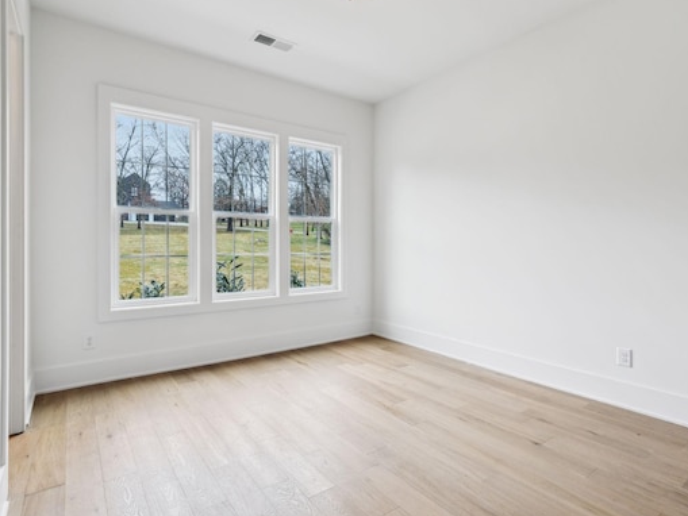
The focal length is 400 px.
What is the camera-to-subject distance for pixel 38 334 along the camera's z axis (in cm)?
298

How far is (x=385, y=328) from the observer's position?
4.90 metres

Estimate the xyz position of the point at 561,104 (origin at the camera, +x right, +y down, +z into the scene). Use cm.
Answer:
(175, -124, 321)

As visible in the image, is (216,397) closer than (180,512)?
No

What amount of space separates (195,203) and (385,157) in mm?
2355

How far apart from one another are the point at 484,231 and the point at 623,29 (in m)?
1.80

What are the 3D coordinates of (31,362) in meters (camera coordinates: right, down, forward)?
(-2.32, 0.78, 2.93)

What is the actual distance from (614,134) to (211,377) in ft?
12.1

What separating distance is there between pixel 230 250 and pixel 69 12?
228cm

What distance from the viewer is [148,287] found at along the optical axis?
11.7 ft

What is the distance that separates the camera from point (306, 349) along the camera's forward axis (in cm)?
433

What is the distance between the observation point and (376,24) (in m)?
3.26

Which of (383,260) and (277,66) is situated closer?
(277,66)

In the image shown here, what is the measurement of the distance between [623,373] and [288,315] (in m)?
3.00

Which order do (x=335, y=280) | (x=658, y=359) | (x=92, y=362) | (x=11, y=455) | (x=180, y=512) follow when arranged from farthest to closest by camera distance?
(x=335, y=280), (x=92, y=362), (x=658, y=359), (x=11, y=455), (x=180, y=512)

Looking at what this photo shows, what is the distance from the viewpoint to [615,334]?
9.57 ft

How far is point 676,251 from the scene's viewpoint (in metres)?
2.63

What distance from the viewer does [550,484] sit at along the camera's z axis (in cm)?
195

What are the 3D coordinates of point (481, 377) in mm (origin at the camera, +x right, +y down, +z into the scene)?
(1203, 1044, 3484)

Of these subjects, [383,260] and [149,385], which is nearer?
[149,385]

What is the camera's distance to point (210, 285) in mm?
3780

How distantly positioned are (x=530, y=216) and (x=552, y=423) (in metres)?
1.67

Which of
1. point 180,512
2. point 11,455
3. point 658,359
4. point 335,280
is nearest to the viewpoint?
point 180,512
